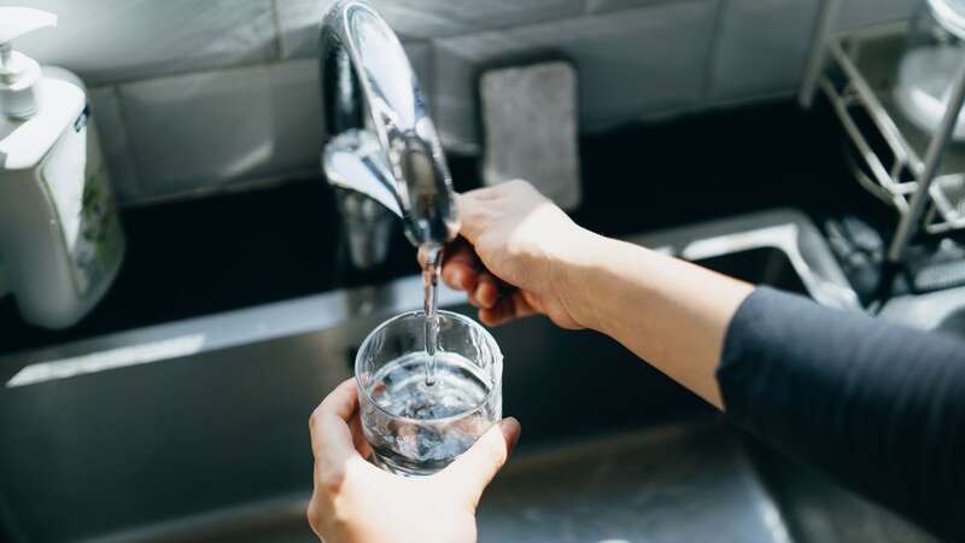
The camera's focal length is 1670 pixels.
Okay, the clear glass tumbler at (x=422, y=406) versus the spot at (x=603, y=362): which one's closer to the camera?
Looks like the clear glass tumbler at (x=422, y=406).
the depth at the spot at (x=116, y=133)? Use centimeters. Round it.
Estimated at 97 centimeters.
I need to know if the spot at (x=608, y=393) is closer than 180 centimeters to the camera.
yes
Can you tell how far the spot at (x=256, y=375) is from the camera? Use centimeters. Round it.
95 centimeters or so.
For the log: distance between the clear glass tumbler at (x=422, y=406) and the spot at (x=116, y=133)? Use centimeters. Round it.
That's roughly 26 centimeters.
